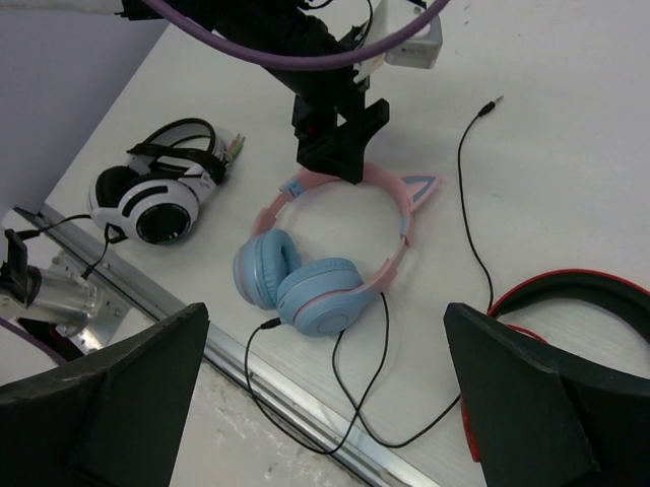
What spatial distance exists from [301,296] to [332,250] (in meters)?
0.10

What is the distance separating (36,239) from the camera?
653 mm

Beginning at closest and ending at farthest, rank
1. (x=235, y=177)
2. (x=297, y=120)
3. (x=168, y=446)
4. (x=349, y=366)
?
(x=168, y=446) < (x=297, y=120) < (x=349, y=366) < (x=235, y=177)

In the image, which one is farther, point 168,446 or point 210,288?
point 210,288

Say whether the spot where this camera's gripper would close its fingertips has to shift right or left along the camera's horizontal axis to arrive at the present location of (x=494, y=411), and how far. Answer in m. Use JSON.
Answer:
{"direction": "right", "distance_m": 0.046}

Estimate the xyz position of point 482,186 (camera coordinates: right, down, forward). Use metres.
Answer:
(0.161, -0.064, 0.420)

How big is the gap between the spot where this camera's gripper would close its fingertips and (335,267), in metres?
0.23

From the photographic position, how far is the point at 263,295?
15.47 inches

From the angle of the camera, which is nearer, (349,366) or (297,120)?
(297,120)

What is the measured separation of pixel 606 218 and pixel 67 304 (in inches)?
24.88

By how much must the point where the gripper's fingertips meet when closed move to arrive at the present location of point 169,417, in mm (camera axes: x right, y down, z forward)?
(-44, 25, -36)

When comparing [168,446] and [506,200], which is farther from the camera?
[506,200]

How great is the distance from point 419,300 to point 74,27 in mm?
730

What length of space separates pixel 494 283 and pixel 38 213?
2.584ft

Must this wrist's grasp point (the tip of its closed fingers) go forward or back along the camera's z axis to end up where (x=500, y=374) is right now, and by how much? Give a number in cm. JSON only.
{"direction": "back", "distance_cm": 4.6}

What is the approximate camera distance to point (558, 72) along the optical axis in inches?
17.07

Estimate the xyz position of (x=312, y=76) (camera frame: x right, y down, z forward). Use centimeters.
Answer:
(-1.5, -14.3, 33.6)

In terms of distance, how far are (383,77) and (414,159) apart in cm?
13.7

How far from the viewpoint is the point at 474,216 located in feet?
1.35

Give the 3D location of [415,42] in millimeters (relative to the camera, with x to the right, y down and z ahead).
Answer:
(67, -159, 308)

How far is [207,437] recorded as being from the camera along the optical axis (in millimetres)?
429

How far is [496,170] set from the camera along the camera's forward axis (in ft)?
1.38

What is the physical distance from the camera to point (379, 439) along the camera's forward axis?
36.9 centimetres

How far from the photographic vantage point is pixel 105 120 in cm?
72.2

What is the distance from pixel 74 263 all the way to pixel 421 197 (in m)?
0.52

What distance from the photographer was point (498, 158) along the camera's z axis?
0.42m

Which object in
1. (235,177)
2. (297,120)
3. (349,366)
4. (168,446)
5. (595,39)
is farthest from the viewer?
(235,177)
